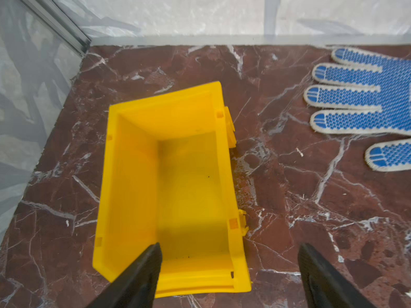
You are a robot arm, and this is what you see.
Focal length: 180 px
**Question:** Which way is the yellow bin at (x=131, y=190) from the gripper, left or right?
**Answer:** Left

